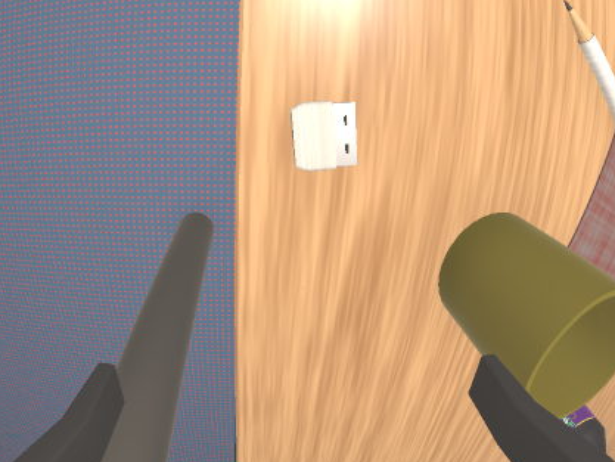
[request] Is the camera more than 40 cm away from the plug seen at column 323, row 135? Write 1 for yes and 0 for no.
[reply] 0
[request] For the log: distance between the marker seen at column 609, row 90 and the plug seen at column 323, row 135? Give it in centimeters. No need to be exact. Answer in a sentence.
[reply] The direct distance between the marker seen at column 609, row 90 and the plug seen at column 323, row 135 works out to 20 cm.
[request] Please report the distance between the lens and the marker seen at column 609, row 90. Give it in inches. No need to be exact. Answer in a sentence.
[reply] Seen from the camera, the marker seen at column 609, row 90 lies at a depth of 8 in.
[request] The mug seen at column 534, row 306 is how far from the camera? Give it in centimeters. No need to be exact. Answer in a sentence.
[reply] The mug seen at column 534, row 306 sits 15 cm from the camera.
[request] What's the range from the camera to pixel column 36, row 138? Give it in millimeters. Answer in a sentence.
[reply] The z-distance from the camera to pixel column 36, row 138 is 801 mm.
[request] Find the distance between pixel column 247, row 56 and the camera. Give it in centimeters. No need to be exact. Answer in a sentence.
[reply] Looking through the camera, pixel column 247, row 56 is about 17 cm away.
